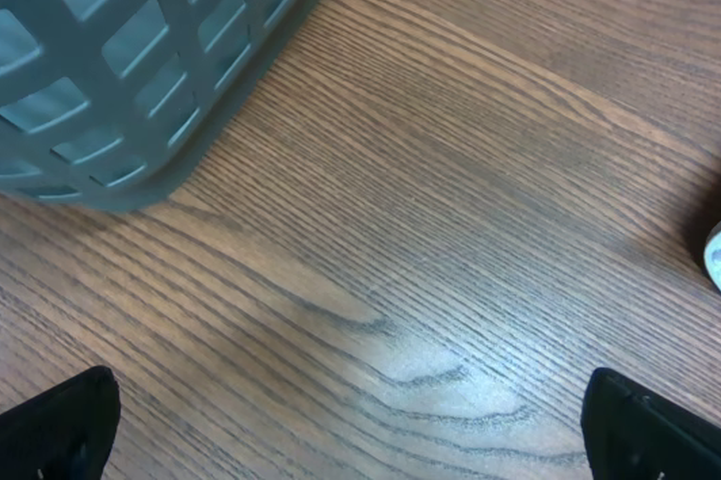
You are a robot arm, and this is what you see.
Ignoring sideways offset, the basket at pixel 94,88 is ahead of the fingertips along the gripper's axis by 5.4 cm.
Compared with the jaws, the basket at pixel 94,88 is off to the left.
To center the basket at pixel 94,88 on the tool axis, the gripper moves 6.8 cm to the left and 5.6 cm up.
